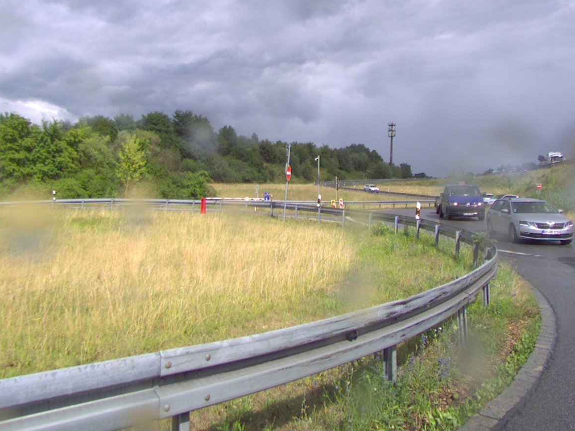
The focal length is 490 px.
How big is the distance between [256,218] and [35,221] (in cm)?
1133

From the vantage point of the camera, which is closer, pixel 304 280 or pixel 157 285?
pixel 157 285

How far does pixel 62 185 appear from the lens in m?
46.8

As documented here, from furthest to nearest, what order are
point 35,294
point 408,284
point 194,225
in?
point 194,225 → point 408,284 → point 35,294

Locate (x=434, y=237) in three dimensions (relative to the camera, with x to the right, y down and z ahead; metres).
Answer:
(4.74, 0.68, 16.23)

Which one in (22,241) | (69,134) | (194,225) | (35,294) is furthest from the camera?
(69,134)

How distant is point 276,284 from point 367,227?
12726 millimetres

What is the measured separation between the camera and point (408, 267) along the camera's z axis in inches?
440

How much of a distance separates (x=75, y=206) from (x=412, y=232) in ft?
91.4

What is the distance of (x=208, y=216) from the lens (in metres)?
24.6

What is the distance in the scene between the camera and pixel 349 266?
10.6m

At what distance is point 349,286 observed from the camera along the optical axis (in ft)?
29.9

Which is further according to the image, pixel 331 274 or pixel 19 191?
pixel 19 191

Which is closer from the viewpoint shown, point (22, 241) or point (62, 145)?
point (22, 241)

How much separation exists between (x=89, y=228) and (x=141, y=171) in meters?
30.2

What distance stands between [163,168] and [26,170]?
1381 cm

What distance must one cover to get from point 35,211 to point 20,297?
78.4ft

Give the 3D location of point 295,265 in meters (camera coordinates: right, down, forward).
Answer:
(0.16, 1.01, 10.31)

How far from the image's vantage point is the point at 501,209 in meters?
18.6

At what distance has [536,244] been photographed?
15.6 metres

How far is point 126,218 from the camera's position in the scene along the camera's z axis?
1044 inches

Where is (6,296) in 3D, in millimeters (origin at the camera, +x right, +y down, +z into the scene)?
(-5017, 1390, 8476)

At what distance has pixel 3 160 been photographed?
4704 cm
